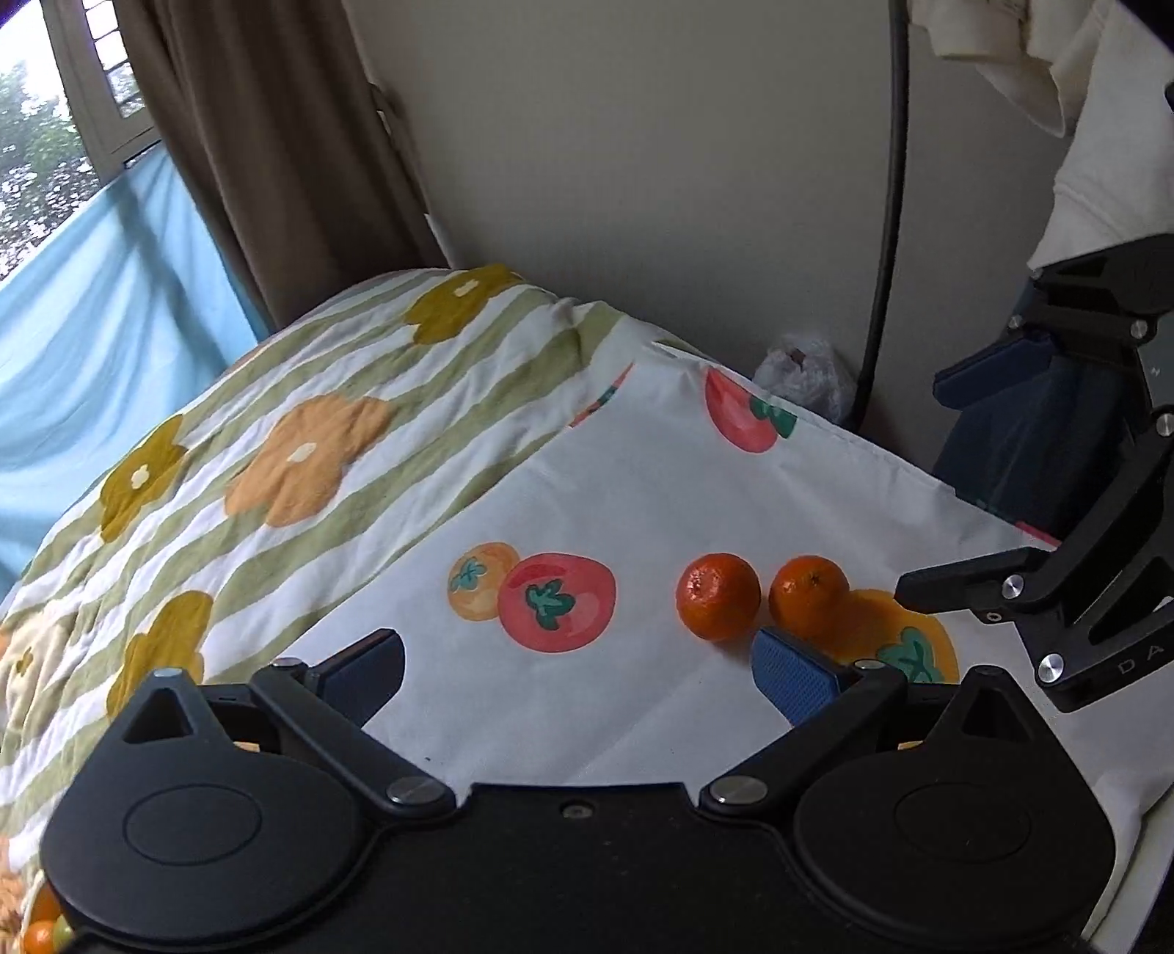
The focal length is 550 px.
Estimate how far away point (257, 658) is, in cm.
49.8
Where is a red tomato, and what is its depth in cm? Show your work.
Location: (556, 601)
Edges: (498, 598), (613, 607)
Span in pixels = √((613 - 498)² + (607 - 598)²) = 115 px
Actual span ≈ 6.0 cm
Distance = focal length · actual span / span in pixels = 550 · 6.0 / 115 = 28.7 cm
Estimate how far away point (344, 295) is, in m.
1.125
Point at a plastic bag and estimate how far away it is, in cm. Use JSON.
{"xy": [805, 372], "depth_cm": 74.6}
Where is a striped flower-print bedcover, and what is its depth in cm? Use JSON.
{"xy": [373, 419], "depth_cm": 75.3}
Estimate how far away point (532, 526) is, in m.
0.309
